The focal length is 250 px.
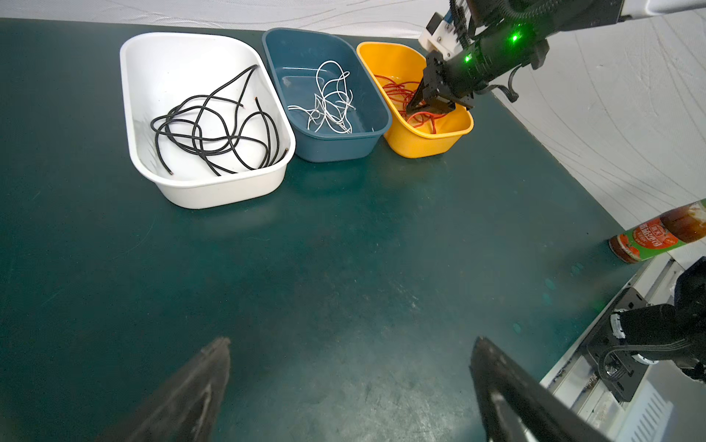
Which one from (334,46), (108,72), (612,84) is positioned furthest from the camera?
(612,84)

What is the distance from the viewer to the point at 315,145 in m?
0.343

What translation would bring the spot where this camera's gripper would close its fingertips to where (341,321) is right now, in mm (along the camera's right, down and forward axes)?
(-7, 62, 184)

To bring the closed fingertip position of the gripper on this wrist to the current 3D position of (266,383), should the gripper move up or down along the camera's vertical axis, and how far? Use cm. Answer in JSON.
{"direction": "down", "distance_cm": 9.9}

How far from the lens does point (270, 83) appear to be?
343mm

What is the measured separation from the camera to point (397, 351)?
27.9cm

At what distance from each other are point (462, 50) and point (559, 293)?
0.380 metres

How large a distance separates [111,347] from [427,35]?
55.7 cm

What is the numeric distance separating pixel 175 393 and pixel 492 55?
0.416 m

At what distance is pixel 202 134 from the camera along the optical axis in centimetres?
34.8

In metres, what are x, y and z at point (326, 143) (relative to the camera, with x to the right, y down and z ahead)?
(-0.030, -0.090, 0.344)

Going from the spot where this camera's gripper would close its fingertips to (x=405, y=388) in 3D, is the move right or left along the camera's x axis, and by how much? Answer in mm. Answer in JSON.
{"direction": "right", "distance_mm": 61}

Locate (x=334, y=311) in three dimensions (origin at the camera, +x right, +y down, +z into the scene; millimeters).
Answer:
(-15, 104, 282)

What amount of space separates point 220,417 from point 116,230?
0.206 m

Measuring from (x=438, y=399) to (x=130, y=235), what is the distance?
36.7 cm

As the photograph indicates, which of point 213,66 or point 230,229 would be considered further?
point 213,66

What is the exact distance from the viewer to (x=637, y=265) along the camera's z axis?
47.0cm

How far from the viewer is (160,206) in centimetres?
28.5

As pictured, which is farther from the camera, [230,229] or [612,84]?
[612,84]

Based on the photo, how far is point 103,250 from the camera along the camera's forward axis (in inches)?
9.78

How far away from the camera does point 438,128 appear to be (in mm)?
499

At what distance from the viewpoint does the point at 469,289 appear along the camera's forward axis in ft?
1.132

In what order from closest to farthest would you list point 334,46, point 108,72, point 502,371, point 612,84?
point 502,371, point 108,72, point 334,46, point 612,84

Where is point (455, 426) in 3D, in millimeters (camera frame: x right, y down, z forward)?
(113, 209, 258)

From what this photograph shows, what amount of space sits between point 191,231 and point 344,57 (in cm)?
38.6

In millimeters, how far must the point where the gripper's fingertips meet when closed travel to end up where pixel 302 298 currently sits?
195

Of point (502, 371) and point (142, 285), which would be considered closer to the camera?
point (502, 371)
